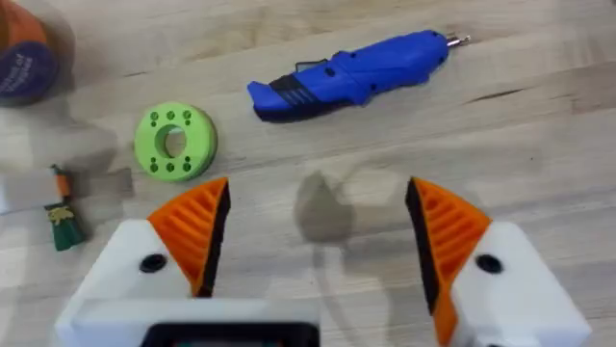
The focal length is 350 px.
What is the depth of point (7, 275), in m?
0.428
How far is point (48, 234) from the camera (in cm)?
42.4
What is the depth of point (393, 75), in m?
0.342
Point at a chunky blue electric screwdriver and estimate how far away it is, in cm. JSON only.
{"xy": [339, 82], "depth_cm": 34.5}
